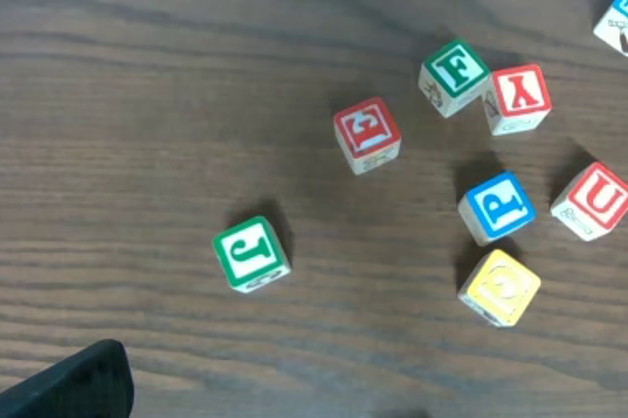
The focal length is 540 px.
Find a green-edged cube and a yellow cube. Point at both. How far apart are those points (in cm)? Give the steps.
Green-edged cube: at (247, 247), depth ≈ 28.4 cm
Yellow cube: at (498, 291), depth ≈ 28.3 cm
Gap in the image plane ≈ 13.5 cm
Depth gap = 28.4 − 28.3 = 0.1 cm
Straight-line distance = √(gap in the image plane² + depth gap²) = √(13.5² + 0.1²) = 13.5 cm
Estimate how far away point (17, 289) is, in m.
0.302
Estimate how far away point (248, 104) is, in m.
0.338
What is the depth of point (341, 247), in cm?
31.6
